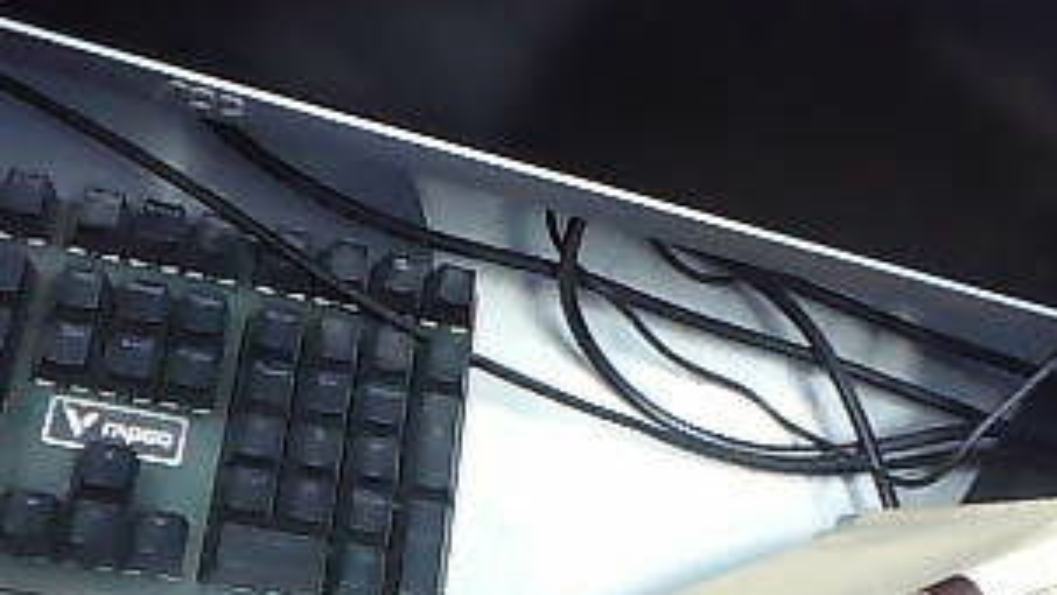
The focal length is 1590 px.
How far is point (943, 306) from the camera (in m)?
0.523
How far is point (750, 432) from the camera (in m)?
0.631
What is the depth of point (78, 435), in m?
0.502
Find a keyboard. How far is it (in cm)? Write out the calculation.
Location: (89, 393)
Opposite edges: (31, 593), (111, 191)
Size in pixels = sqrt((111 - 31)^2 + (593 - 191)^2) = 410 px
Real size: about 13.6 cm
Distance from the camera = focal length * real size / size in pixels = 1590 * 13.6 / 410 = 52.7 cm
